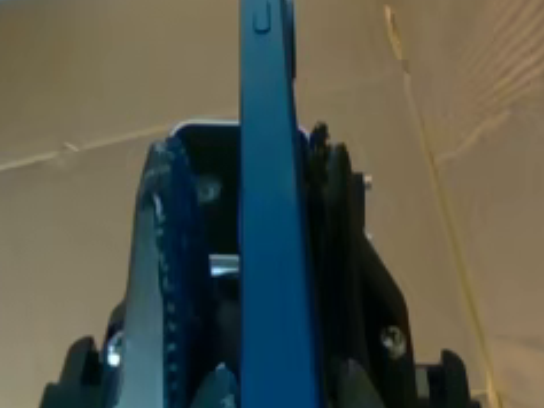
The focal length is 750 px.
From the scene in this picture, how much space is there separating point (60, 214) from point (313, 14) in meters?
0.380

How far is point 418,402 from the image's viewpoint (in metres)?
0.172

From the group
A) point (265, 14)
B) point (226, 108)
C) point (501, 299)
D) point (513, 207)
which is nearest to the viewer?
point (265, 14)

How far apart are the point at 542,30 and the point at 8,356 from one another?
660 mm

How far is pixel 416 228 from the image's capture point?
861 mm

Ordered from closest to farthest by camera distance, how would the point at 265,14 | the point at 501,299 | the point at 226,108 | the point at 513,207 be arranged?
1. the point at 265,14
2. the point at 513,207
3. the point at 501,299
4. the point at 226,108

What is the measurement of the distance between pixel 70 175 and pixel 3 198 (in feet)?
0.268

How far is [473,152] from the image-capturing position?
69.5 centimetres

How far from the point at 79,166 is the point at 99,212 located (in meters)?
0.059

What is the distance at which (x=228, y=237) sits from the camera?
0.668ft

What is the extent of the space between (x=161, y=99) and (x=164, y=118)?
0.022 metres

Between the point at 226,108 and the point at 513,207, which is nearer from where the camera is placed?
the point at 513,207

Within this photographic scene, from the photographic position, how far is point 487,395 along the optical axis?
2.779 ft

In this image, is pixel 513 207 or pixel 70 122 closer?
pixel 513 207

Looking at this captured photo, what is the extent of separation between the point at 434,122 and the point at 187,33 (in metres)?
0.305

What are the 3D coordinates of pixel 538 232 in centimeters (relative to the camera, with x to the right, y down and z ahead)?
(20.7, 2.2, 58.4)

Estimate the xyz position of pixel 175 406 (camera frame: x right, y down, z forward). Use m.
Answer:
(-0.014, 0.029, 0.110)

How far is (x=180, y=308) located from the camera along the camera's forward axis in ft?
0.363

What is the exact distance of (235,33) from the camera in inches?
34.25

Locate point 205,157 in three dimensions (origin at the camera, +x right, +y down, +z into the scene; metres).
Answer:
(-0.019, -0.014, 0.215)

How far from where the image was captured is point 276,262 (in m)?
0.090

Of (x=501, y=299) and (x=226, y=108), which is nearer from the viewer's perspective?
(x=501, y=299)

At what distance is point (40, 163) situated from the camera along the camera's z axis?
85.7 centimetres
